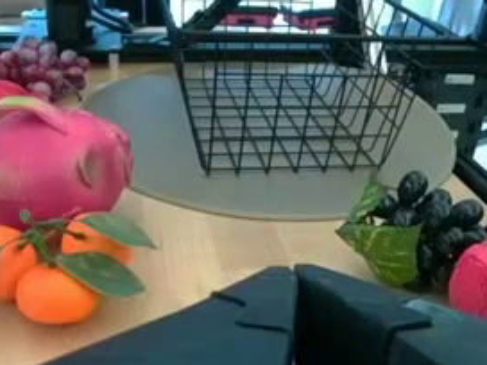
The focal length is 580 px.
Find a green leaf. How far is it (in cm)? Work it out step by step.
Position in the image: (97, 269)
Opposite edges: (64, 254), (141, 292)
Size in pixels = √((141 - 64)² + (292 - 254)²) = 86 px
True size ≈ 4.6 cm
Distance from the camera = focal length · true size / size in pixels = 580 · 4.6 / 86 = 31.0 cm
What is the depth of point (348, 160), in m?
0.517
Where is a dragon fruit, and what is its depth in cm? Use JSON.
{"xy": [45, 161], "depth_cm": 35.0}
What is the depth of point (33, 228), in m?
0.323
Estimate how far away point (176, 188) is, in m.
0.460
